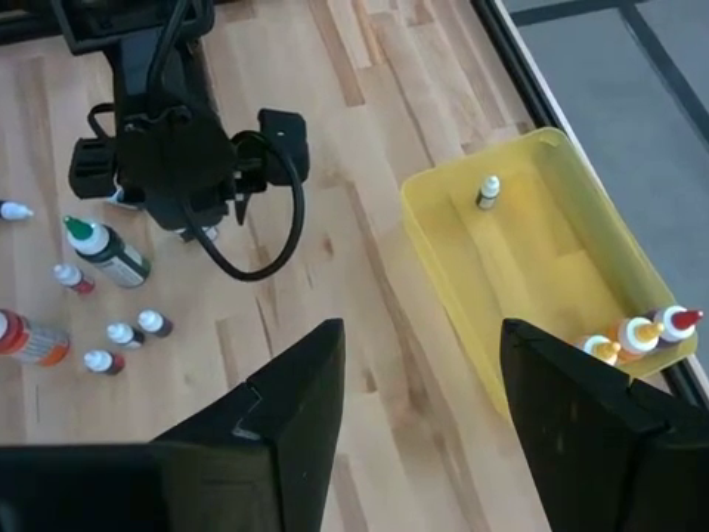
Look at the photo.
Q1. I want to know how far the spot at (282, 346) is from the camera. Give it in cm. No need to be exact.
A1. 47 cm

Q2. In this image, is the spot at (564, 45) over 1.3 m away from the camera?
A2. Yes

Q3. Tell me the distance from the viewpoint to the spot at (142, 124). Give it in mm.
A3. 270 mm

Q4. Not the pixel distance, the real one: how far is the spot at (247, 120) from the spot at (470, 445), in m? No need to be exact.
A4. 0.42 m

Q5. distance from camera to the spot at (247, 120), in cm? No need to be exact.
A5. 56 cm

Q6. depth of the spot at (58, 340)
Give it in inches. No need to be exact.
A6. 18 in

